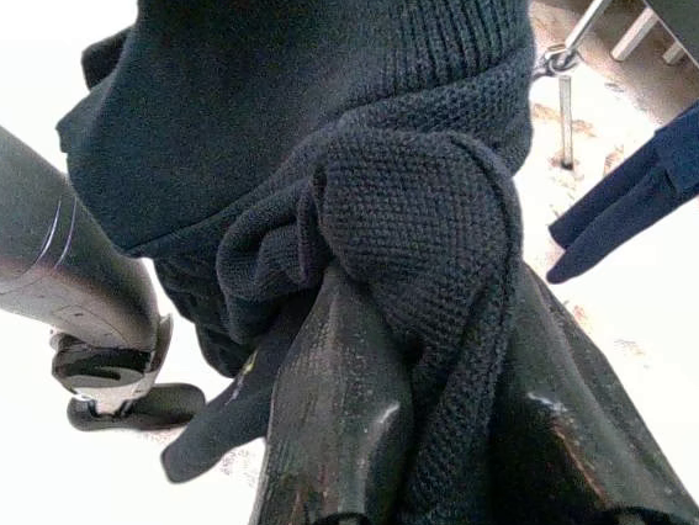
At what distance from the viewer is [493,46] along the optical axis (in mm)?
69

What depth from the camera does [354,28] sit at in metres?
0.082

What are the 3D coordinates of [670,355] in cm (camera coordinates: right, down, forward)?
(60.6, 17.6, 94.4)

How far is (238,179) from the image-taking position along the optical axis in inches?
4.93

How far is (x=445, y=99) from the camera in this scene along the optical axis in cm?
6.9

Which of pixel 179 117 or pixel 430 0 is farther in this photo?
pixel 179 117

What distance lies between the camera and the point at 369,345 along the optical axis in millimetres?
62

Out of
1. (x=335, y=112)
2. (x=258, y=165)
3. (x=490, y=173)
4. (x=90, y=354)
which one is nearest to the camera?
(x=490, y=173)

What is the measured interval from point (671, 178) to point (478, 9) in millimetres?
774

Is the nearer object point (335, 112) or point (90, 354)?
point (335, 112)

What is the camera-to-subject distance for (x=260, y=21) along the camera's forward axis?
10.2cm

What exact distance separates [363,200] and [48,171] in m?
0.245

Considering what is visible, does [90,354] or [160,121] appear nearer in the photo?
[160,121]

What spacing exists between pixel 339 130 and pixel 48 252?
0.775 ft

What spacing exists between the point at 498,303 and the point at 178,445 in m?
0.100

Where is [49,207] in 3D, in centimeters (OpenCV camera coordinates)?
(-14.9, -2.7, 24.8)

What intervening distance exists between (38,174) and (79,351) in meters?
0.173

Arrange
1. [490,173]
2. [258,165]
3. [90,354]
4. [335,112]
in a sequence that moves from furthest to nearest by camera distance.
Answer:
[90,354]
[258,165]
[335,112]
[490,173]

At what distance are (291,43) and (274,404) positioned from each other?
0.071m

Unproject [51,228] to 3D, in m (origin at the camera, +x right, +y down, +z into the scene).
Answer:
(-0.149, -0.017, 0.249)

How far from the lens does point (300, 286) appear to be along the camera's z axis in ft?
0.321

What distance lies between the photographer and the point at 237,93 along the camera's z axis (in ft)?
0.383

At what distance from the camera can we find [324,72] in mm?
92
